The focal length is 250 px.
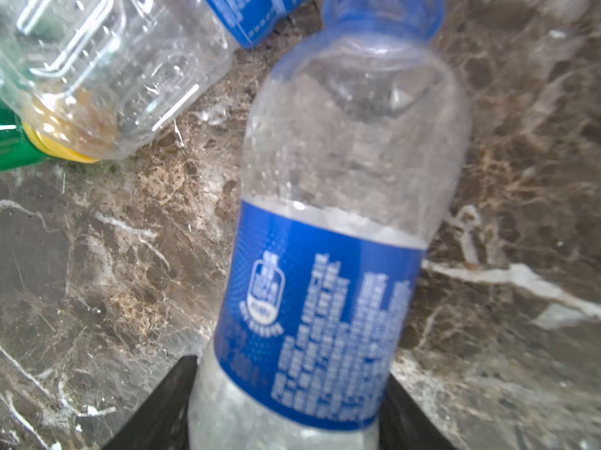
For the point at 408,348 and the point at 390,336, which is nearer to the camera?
the point at 390,336

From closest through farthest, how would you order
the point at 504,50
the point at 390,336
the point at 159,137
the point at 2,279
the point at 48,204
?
1. the point at 390,336
2. the point at 504,50
3. the point at 159,137
4. the point at 48,204
5. the point at 2,279

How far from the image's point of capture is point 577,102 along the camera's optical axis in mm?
89

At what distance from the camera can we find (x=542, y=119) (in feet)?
0.301

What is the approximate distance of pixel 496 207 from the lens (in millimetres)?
97

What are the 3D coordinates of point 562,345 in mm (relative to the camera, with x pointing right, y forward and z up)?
(91, 97, -39)

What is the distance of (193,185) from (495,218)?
0.424 feet

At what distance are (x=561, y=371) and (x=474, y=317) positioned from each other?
30 mm

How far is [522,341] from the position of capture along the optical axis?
99mm

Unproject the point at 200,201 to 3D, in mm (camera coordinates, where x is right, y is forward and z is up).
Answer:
(-52, 125, 11)

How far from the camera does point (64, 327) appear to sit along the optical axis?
0.161m

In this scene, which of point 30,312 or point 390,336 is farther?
point 30,312

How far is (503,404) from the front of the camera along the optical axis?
10.3 cm

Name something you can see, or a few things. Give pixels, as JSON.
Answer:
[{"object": "blue-capped Pepsi bottle", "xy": [331, 249]}]

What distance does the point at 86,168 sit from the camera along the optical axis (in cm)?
14.2

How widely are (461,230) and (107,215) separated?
18.1cm

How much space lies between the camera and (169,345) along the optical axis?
139 mm

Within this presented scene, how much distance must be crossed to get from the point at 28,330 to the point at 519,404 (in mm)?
294
